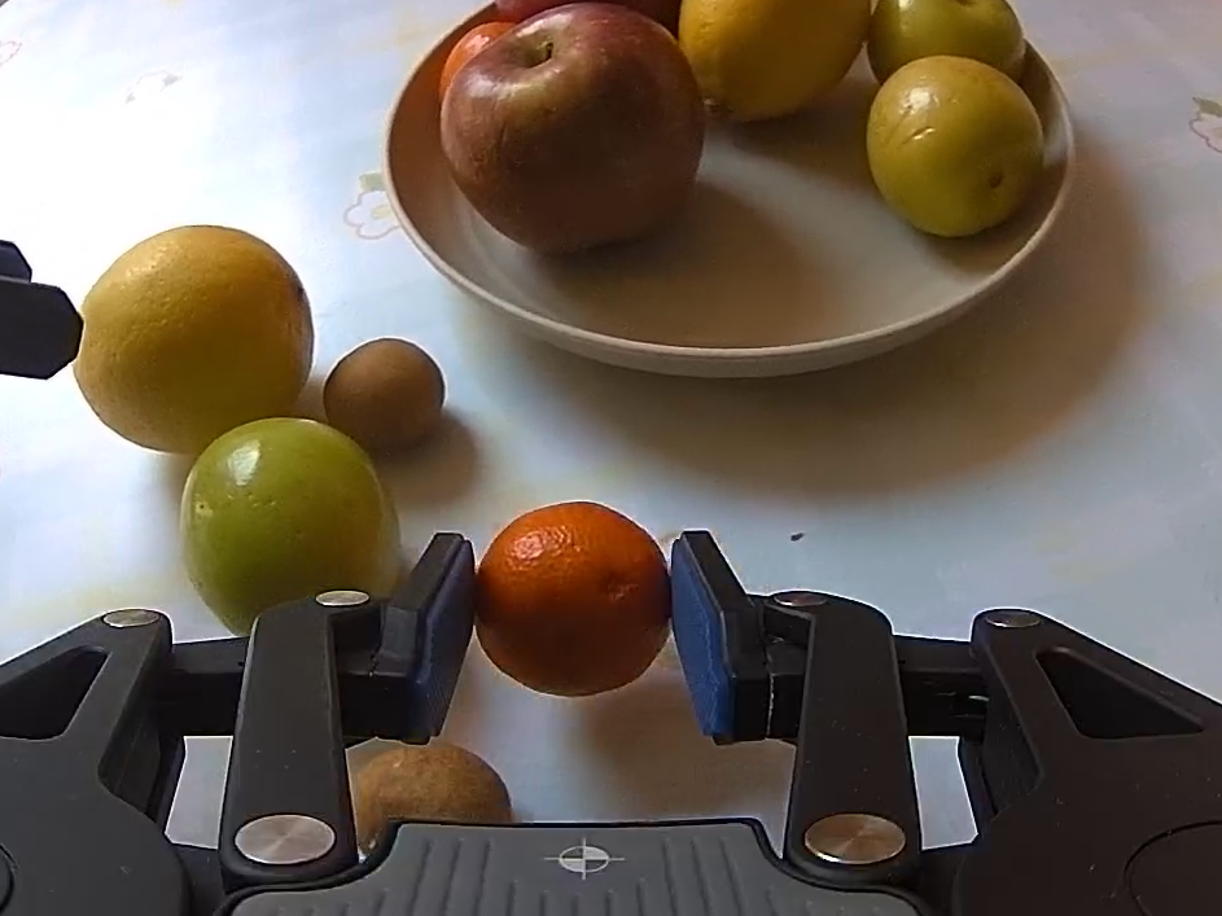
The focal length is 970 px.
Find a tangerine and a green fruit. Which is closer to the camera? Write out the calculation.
Tangerine: at (574, 596), depth ~ 13.5 cm
Green fruit: at (283, 520), depth ~ 17.5 cm
Depths: 13.5 < 17.5
Closer: tangerine
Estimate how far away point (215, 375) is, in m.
0.207
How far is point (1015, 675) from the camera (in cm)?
7.8
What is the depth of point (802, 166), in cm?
27.7
